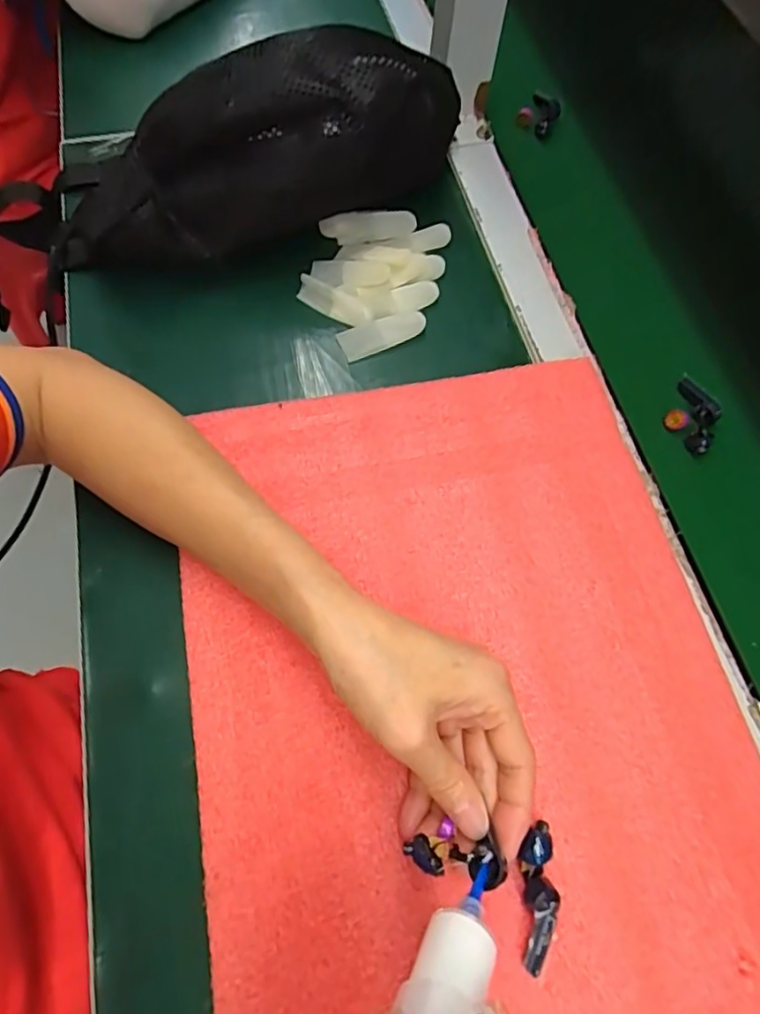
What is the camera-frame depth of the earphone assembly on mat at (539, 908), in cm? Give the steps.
Edges: (534, 823), (541, 970)
Real span parallel to the image plane ≈ 6.4 cm
Span in pixels = √((541 − 534)² + (970 − 823)²) = 147 px
Focal length ≈ 570 px
Distance = focal length × real span / span in pixels = 570 × 6.4 / 147 = 24.8 cm
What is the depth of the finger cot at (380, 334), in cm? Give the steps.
Edges: (341, 349), (426, 318)
Real span parallel to the image plane ≈ 6.0 cm
Span in pixels = √((426 − 341)² + (349 − 318)²) = 90 px
Distance = focal length × real span / span in pixels = 570 × 6.0 / 90 = 38.0 cm
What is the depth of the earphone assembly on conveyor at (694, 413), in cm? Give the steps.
Edges: (683, 377), (697, 457)
Real span parallel to the image plane ≈ 5.1 cm
Span in pixels = √((697 − 683)² + (457 − 377)²) = 81 px
Distance = focal length × real span / span in pixels = 570 × 5.1 / 81 = 35.9 cm
